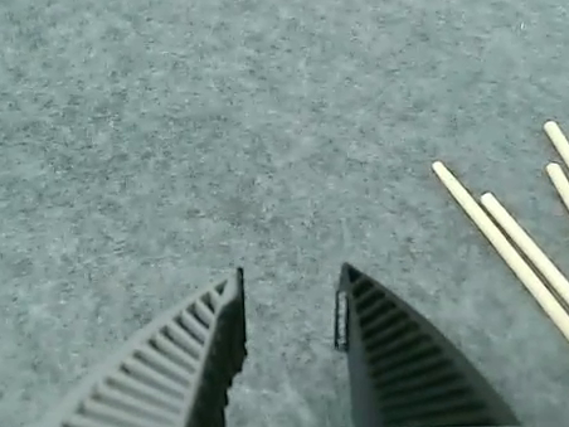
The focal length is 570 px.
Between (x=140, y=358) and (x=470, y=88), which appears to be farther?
(x=470, y=88)

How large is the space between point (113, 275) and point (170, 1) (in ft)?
0.445

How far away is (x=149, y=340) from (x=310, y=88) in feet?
0.495

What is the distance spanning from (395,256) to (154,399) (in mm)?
125

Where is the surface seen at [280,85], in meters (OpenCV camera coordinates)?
(-0.002, -0.052, 0.230)

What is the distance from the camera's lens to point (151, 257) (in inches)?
7.62

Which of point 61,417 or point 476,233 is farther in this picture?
point 476,233

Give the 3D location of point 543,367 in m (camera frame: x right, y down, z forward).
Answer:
(0.081, 0.048, 0.182)

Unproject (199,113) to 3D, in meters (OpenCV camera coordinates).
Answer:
(-0.033, -0.039, 0.221)

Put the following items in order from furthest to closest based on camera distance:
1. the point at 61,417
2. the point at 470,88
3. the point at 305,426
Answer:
the point at 470,88
the point at 305,426
the point at 61,417

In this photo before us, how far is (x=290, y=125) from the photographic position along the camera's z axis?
22.0 centimetres

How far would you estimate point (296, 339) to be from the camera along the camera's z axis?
0.603 ft

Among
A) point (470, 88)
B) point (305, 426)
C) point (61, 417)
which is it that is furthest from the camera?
point (470, 88)

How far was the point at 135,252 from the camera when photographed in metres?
0.194

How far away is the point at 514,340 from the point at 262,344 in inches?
3.18

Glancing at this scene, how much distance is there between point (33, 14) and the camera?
0.251 metres

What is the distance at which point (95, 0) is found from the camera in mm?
258

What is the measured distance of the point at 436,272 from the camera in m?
0.196

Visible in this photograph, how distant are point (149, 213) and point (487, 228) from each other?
0.391 ft

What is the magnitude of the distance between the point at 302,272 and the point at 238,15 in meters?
0.127

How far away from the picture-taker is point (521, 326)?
0.188m

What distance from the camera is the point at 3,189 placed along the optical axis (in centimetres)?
20.1
